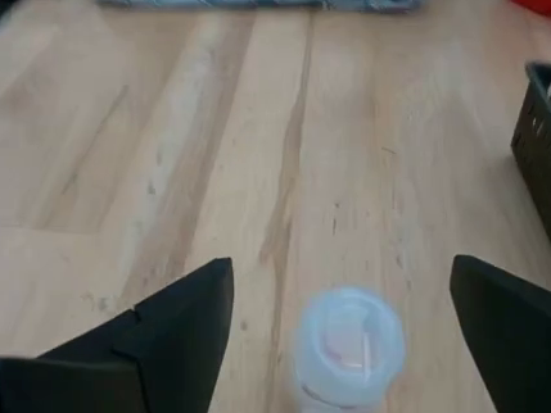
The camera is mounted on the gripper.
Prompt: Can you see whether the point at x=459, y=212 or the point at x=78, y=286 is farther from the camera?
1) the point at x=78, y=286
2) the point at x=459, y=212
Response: 2

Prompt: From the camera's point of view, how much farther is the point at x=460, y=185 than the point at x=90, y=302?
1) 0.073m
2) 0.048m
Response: 2

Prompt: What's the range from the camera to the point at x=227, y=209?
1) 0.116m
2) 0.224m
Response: 2

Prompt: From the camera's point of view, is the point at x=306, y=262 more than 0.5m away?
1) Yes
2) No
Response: 2

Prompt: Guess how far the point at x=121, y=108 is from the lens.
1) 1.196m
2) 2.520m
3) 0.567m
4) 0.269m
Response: 4

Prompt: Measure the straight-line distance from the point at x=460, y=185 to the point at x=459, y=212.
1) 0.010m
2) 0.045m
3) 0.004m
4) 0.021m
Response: 4

